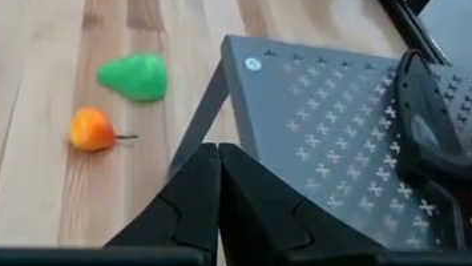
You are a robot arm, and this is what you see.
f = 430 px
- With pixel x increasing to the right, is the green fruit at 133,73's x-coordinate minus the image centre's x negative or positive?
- Negative.
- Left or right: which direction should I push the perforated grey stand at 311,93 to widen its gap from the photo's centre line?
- Right.
